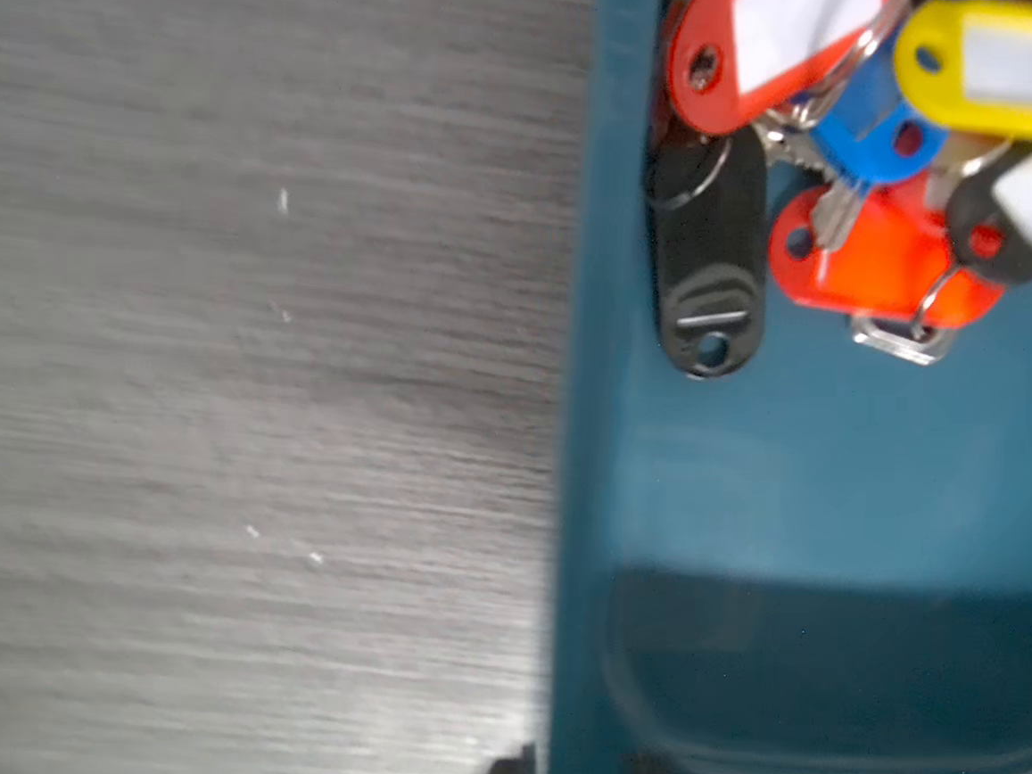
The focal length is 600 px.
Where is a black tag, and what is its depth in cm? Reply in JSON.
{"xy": [710, 254], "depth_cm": 10.9}
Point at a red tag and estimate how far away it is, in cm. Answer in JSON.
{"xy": [780, 28], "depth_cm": 9.4}
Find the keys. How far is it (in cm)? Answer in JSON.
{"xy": [900, 127], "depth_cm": 10.3}
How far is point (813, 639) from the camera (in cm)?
14.0
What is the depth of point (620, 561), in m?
0.132
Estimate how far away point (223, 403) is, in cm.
12.7
